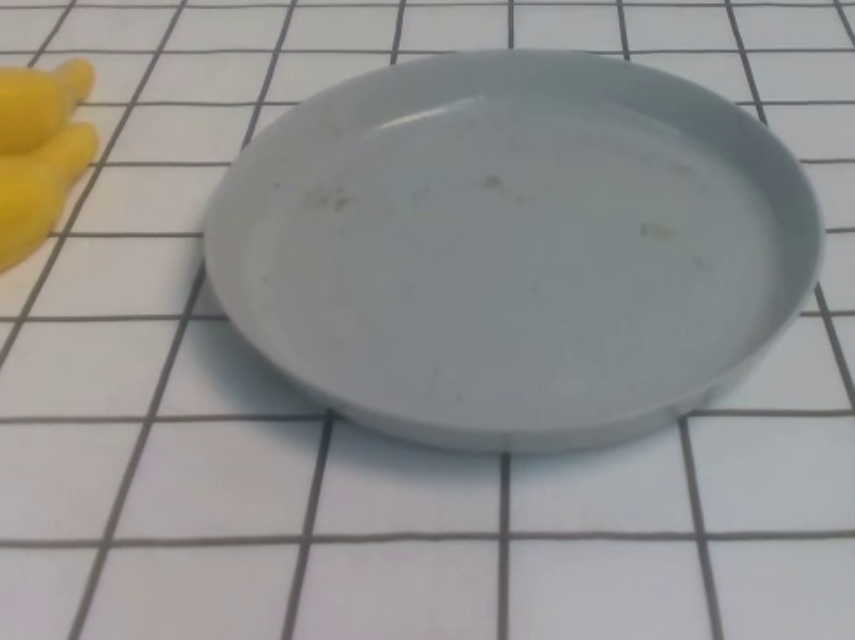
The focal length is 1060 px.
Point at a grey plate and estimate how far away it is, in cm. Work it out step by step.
Location: (521, 252)
Endpoints: (206, 251), (820, 251)
Span in the image = 820 - 206 = 614 px
Physical span ≈ 18.9 cm
Depth = focal length · physical span / span in the image = 1060 · 18.9 / 614 = 32.6 cm
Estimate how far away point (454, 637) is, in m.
0.251
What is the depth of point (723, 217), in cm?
36.8
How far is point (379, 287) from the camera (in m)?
0.340
